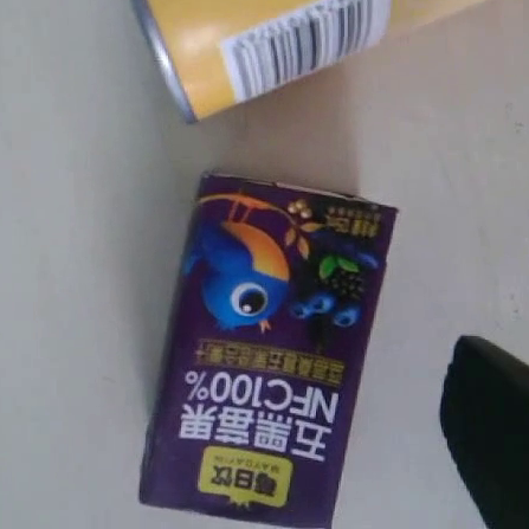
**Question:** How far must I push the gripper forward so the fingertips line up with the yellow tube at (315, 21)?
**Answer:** 0.023 meters.

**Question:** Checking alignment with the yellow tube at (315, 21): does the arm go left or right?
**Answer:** Right.

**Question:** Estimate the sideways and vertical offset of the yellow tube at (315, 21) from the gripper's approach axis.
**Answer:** Right by 0.020 meters and up by 0.068 meters.

